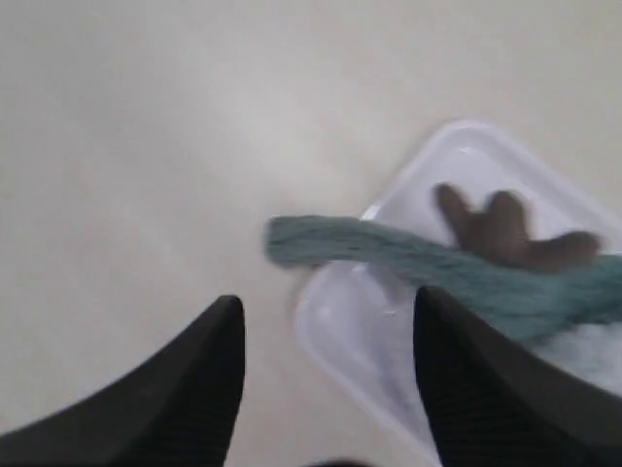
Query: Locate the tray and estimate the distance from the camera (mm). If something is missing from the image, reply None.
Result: (466, 157), 317 millimeters
